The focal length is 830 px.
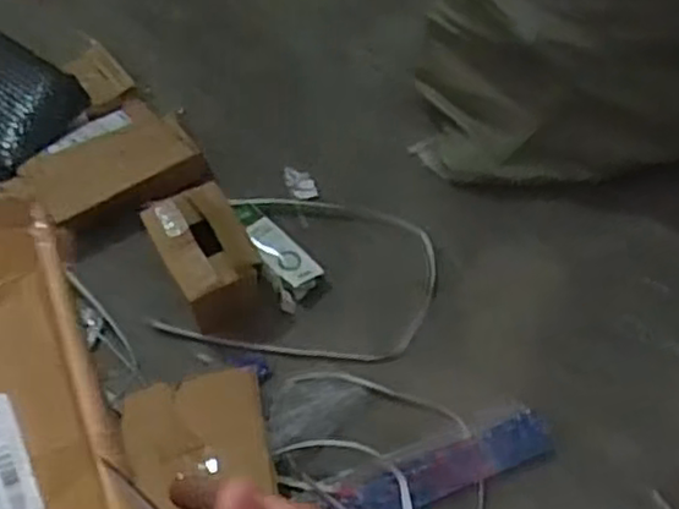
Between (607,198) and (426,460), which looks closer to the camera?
(426,460)

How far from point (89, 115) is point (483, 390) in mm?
643

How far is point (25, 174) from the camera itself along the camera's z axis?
102.1 cm

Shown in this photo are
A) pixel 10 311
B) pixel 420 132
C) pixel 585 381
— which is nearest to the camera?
pixel 10 311

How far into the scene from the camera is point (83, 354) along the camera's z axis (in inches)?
15.81

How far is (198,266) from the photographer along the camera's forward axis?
916 millimetres

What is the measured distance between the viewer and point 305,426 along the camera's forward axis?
88.7cm

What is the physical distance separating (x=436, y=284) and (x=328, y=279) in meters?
0.132

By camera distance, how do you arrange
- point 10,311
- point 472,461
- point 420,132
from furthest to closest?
point 420,132, point 472,461, point 10,311

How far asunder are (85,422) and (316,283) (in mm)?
612

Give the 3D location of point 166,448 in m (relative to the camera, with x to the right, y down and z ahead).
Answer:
(-0.176, 0.198, 0.839)

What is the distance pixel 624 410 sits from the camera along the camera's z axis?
0.927m

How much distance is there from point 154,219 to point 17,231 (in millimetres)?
512

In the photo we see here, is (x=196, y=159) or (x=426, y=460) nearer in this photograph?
(x=426, y=460)

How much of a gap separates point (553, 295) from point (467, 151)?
213 mm

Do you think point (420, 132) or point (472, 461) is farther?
point (420, 132)

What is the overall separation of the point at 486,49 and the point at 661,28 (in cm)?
19.8

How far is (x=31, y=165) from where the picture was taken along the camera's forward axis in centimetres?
103.2

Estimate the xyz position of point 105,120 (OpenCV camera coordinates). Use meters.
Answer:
(-0.323, -0.185, 1.130)

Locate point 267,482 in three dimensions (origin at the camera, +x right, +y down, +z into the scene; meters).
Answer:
(-0.071, 0.223, 0.806)

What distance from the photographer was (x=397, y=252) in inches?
40.48

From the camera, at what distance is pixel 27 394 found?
38.7 cm

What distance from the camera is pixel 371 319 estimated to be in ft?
3.204
